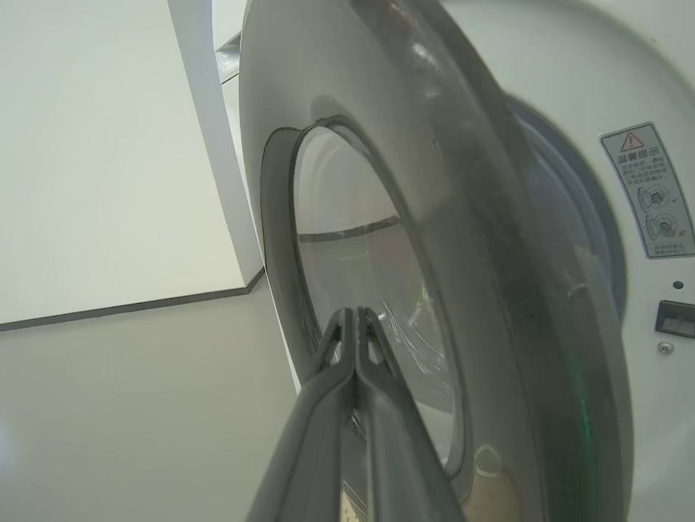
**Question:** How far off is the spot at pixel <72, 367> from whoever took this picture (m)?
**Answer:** 1.14

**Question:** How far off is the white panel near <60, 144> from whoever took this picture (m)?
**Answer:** 1.21

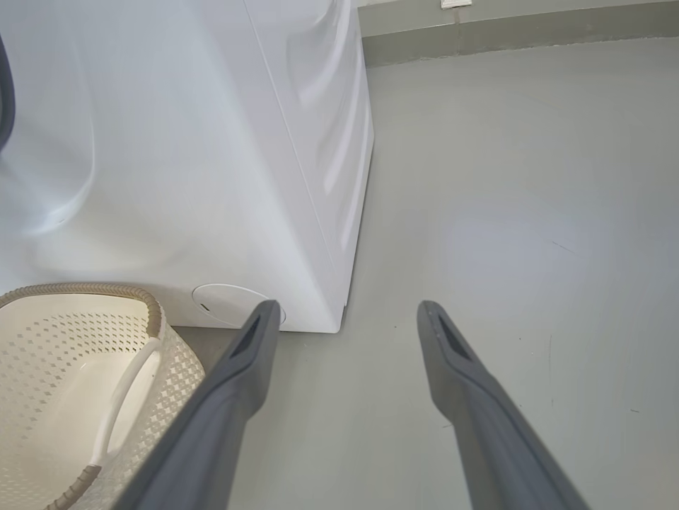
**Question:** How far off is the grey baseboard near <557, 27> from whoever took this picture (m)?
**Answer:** 0.70

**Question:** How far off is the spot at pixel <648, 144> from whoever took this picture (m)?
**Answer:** 0.51

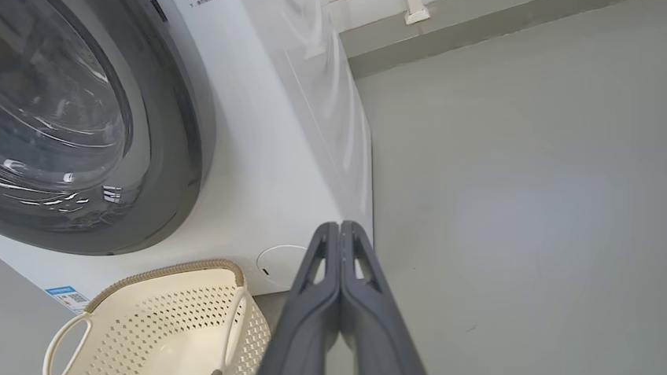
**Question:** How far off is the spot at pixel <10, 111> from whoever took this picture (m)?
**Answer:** 0.44

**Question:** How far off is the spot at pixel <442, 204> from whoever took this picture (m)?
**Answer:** 0.65

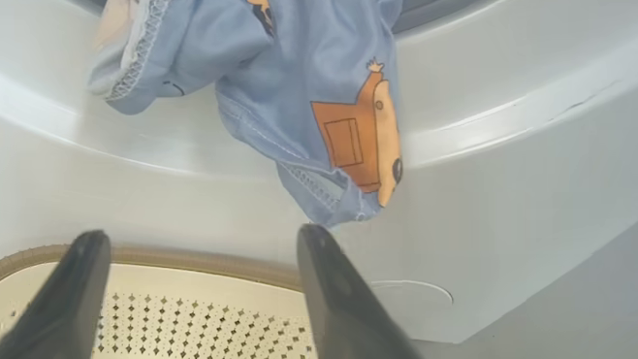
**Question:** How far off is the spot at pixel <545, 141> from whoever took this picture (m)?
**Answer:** 0.28

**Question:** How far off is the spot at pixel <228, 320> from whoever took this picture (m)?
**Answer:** 0.40

